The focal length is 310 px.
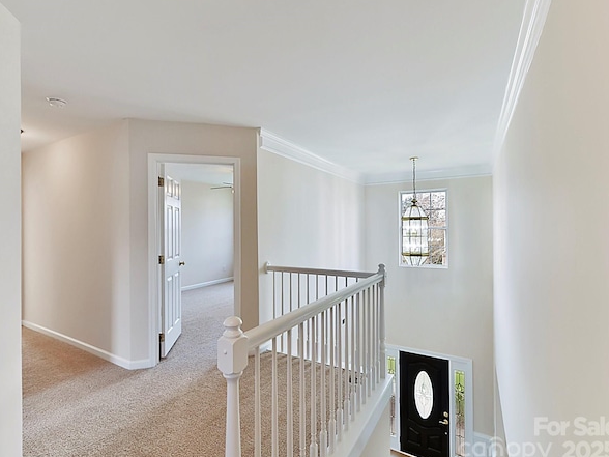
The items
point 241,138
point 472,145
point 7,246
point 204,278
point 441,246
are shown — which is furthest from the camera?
point 204,278

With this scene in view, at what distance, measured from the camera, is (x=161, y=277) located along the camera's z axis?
10.1 ft

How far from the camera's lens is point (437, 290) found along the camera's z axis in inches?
217

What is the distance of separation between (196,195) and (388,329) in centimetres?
517

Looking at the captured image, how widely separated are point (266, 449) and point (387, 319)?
4.49 m

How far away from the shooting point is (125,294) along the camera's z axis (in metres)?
3.00

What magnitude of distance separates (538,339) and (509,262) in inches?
52.4

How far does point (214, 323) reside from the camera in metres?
4.33

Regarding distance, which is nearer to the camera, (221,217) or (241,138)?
(241,138)

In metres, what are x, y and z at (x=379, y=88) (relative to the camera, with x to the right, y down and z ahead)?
(0.57, -1.07, 2.38)

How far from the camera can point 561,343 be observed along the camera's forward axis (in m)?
1.18

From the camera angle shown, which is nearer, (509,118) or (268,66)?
(268,66)

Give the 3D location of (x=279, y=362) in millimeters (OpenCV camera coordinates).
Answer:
(-251, 1334, 3130)

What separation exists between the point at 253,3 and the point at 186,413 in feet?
8.32

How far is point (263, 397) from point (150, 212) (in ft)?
6.37

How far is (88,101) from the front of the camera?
102 inches

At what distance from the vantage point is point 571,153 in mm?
1043

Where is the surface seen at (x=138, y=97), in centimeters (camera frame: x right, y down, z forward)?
(-133, -104, 253)

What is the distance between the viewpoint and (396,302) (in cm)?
589

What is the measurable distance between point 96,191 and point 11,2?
204cm

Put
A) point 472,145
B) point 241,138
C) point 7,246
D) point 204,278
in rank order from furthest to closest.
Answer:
point 204,278 > point 472,145 > point 241,138 > point 7,246

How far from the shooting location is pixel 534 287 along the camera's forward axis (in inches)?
64.7
